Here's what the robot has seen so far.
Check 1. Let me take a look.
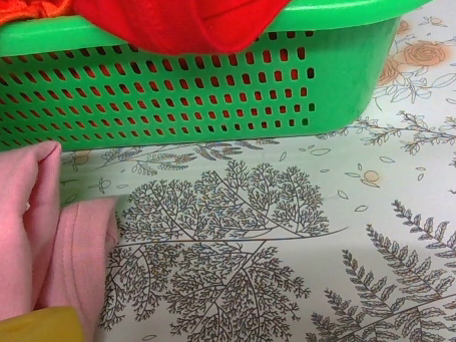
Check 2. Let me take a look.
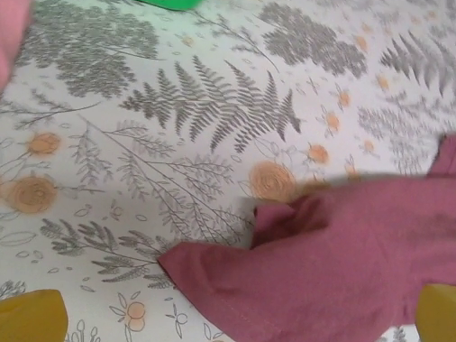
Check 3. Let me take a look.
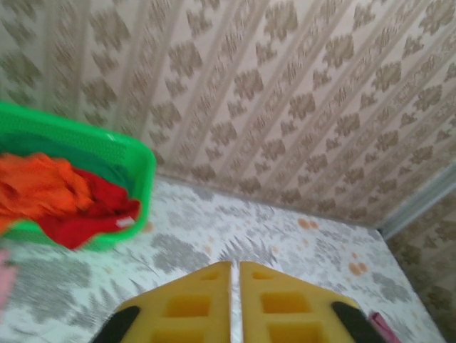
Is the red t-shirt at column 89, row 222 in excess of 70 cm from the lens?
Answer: No.
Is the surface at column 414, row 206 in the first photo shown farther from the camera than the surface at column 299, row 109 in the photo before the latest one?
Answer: No.
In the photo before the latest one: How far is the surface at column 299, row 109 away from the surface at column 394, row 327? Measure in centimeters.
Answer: 19.9
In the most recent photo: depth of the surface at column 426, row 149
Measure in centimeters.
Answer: 78.0
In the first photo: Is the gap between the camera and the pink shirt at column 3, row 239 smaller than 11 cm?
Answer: No.
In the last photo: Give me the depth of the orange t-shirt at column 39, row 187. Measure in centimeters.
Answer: 39.9
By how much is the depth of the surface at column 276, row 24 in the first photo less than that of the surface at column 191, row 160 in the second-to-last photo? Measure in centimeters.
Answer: 14.4
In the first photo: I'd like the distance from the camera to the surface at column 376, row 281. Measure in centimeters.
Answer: 16.2
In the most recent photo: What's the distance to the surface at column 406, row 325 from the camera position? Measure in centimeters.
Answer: 69.4
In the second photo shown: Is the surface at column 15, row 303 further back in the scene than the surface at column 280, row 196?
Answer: No.
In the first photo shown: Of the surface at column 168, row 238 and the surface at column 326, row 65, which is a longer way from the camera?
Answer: surface at column 168, row 238
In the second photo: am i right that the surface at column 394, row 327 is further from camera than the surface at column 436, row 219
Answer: No.
